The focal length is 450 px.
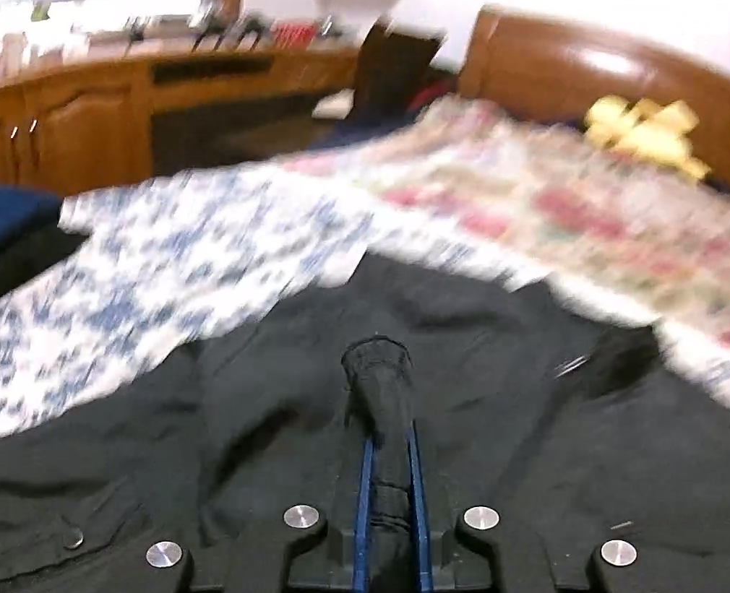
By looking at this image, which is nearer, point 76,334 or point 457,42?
point 76,334

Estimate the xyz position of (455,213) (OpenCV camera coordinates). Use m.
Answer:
(0.163, -0.151, 0.794)

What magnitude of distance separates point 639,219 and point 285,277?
936mm

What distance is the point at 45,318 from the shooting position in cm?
40.9

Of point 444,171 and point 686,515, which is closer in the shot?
point 686,515

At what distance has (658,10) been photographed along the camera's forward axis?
117.6 centimetres

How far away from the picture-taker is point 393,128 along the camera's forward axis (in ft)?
4.311

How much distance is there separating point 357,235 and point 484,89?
4.315ft

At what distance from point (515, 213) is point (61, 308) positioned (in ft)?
2.587

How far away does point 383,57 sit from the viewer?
3.851 ft

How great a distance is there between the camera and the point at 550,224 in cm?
82.8

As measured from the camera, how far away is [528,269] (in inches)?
25.17

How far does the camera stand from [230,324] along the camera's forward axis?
446 millimetres

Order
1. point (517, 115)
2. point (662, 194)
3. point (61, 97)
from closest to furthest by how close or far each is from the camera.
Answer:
point (61, 97) < point (662, 194) < point (517, 115)

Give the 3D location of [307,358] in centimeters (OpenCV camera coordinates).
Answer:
(-5.1, 5.5, 39.5)

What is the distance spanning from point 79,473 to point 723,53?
2050 mm

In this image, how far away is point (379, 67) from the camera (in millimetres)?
1183

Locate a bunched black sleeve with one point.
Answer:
[379, 368]
